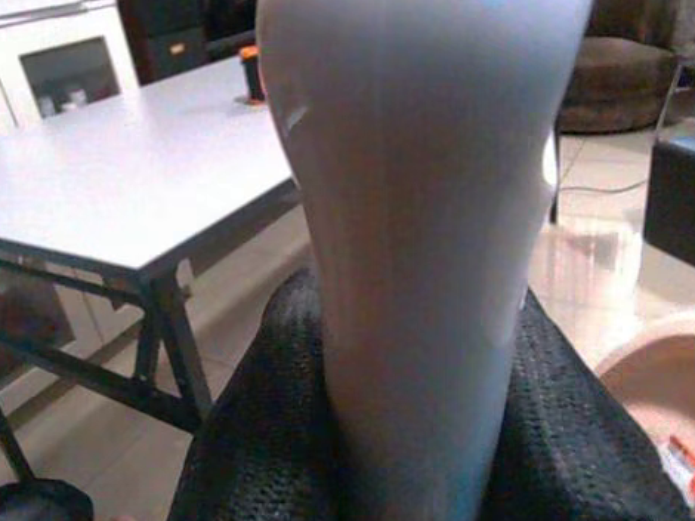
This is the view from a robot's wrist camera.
Q1. depth of the spot at pixel (80,261)
Give it in inches. Return JSON.
A1. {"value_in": 20.0}

Q2. Tell me the distance between the camera and the spot at pixel (93,228). Give it in inches. Return JSON.
A2. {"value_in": 21.9}

Q3. What distance separates the spot at pixel (275,388) from the spot at pixel (454,453), in inches? Return JSON.
A3. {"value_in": 0.8}

Q4. distance from camera to the spot at pixel (556,338), in inches? Return JSON.
A4. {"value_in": 2.9}

